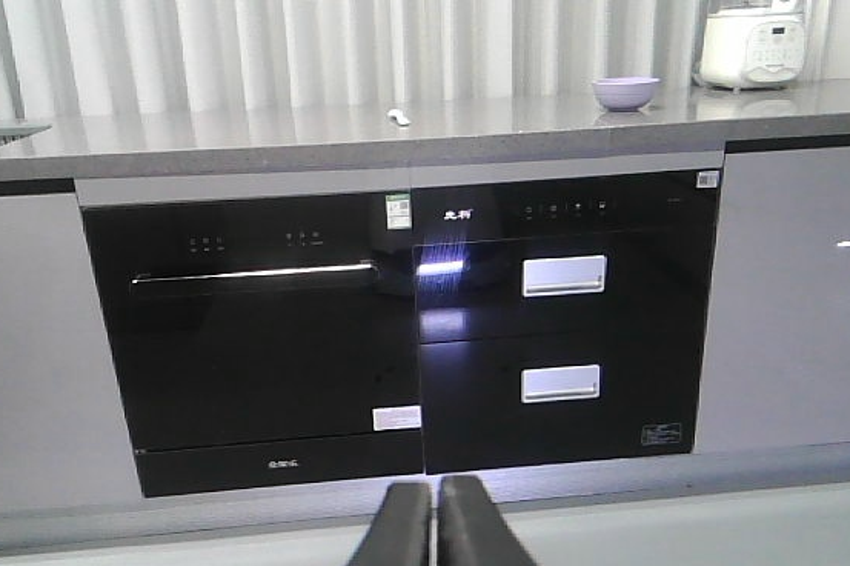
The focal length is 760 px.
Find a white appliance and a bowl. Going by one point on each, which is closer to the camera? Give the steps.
White appliance: pixel (755, 39), depth: about 173.7 cm
Bowl: pixel (618, 93), depth: about 151.8 cm
Depths: 151.8 < 173.7
Answer: bowl
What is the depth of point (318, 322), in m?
1.475
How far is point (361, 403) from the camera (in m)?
1.558
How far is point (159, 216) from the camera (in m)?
1.369
